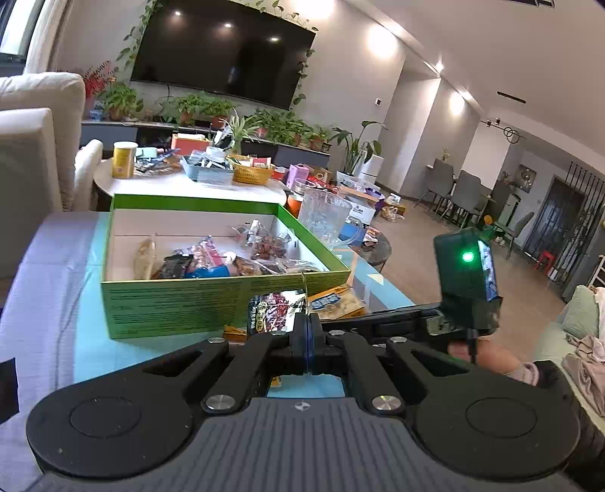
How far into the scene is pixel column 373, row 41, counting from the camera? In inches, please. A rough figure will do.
102 in.

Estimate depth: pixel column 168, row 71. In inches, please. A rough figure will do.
72 in.

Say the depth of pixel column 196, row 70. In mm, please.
1938 mm.

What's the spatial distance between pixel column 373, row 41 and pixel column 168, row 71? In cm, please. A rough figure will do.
233 cm.

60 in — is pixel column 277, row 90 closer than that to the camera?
No.

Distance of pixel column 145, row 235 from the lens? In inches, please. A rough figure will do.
15 in.

